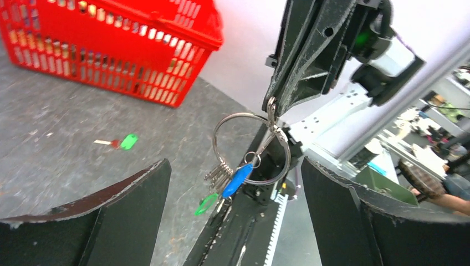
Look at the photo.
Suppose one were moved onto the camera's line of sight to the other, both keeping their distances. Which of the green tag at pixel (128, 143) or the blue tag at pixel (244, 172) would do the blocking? the blue tag
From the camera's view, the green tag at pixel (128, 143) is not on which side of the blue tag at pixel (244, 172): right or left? right
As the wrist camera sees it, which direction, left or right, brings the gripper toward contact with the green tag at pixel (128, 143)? left
